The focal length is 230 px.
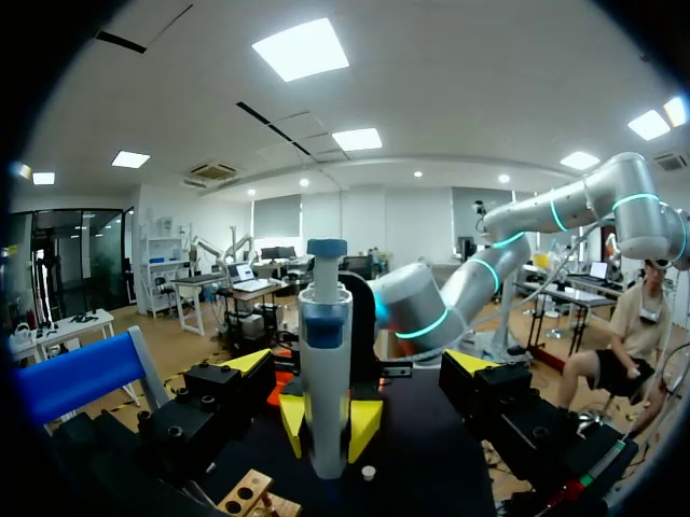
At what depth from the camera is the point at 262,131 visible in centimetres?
233.9

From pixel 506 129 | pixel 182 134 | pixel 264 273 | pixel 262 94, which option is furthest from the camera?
pixel 264 273

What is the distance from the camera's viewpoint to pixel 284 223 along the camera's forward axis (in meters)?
5.721

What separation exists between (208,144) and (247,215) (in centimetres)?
383.2

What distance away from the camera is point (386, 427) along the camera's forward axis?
1.313 feet

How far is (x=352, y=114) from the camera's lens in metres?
2.158

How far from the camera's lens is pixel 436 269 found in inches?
193.17

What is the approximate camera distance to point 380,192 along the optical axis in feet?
16.820

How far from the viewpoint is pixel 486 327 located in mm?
2798

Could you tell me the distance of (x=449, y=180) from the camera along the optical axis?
4372 mm

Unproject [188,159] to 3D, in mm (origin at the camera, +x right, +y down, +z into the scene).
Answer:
(-2637, -1722, 2562)

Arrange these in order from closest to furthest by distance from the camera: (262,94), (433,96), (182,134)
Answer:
(262,94) → (433,96) → (182,134)

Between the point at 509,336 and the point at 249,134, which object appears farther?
the point at 249,134

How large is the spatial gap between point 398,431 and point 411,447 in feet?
0.180

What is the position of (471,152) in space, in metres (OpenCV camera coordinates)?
(1.841, -1.868, 2.969)

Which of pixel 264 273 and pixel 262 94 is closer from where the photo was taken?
pixel 262 94

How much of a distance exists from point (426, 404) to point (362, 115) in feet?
8.873

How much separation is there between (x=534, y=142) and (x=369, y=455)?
367.4 cm

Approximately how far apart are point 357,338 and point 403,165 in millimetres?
3974

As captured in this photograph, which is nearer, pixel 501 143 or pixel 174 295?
pixel 501 143

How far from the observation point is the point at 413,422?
0.407m

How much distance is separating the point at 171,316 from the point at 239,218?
135.75 inches

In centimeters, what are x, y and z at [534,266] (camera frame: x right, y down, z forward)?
(368.5, -5.8, 369.4)
